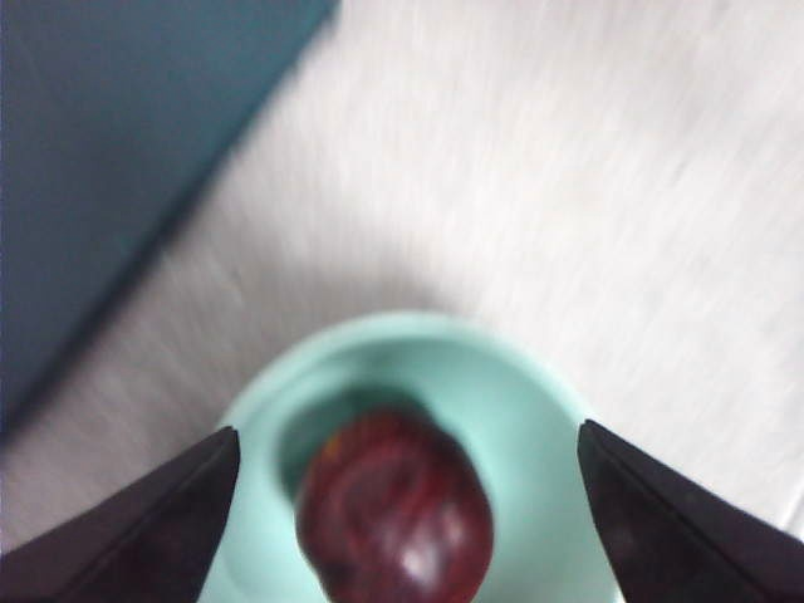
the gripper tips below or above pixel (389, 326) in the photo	Below.
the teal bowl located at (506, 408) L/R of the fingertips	Right.
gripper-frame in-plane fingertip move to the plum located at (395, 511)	0.5 cm to the left, 3.6 cm down.
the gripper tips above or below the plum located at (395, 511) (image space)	Above.
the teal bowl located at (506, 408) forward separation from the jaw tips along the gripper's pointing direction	6.4 cm.
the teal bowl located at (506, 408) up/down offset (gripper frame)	3.1 cm down.
